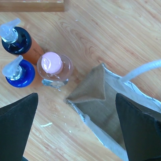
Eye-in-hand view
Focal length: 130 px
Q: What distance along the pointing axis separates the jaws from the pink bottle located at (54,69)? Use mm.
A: 53 mm
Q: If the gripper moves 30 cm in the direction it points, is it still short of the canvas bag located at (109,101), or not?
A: nope
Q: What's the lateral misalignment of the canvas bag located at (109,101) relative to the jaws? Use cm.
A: 9.0 cm to the right
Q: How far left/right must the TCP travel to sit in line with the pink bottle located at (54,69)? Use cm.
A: 3.3 cm to the left
